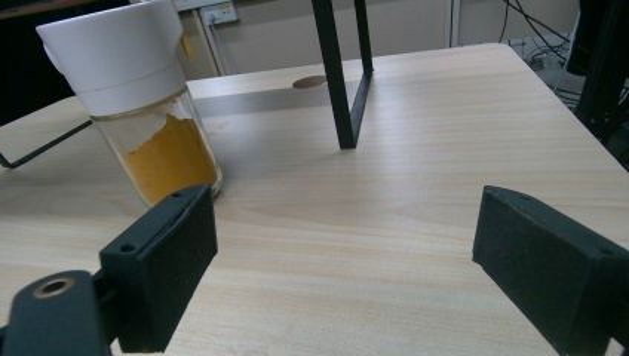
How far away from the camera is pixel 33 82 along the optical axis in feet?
4.074

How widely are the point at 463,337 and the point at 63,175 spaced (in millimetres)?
446

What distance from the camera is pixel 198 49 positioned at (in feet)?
5.505

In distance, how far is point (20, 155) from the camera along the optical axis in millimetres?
461

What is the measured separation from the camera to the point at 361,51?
1.524 feet

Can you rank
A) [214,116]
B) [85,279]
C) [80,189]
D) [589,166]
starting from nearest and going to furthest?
[85,279] → [589,166] → [80,189] → [214,116]

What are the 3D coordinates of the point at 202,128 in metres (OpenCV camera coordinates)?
(-0.093, -0.043, 0.270)

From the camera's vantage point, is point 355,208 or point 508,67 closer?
point 355,208

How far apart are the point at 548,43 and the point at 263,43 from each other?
1.271 m

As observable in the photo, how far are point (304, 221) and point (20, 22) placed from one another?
1.598 metres

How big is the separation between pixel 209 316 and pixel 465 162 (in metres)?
0.222

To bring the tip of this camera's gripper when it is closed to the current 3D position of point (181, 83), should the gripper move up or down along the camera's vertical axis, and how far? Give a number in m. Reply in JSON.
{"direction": "up", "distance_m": 0.080}

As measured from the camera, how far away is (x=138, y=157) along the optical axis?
0.805 ft

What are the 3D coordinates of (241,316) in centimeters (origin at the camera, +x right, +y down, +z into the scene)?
(-4.1, 7.9, 18.3)

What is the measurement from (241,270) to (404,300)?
0.104 metres

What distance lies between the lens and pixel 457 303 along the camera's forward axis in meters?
0.167

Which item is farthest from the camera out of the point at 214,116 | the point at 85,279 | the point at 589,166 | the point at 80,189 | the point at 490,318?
the point at 214,116

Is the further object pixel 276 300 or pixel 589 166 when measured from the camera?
pixel 589 166

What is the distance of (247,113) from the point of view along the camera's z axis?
1.477 feet

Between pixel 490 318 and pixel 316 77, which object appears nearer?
pixel 490 318

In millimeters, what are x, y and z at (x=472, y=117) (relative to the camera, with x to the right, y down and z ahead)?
(160, -62, 323)

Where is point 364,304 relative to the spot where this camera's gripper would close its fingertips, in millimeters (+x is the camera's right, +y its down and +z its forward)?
(19, 60, 63)

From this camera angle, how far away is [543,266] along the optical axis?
7.1 cm

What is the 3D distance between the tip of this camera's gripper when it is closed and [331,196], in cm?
14.8

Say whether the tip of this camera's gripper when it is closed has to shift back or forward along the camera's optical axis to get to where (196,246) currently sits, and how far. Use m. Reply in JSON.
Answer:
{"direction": "back", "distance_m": 0.026}

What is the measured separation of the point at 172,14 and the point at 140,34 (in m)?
0.034

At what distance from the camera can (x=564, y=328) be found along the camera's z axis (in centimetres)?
6.6
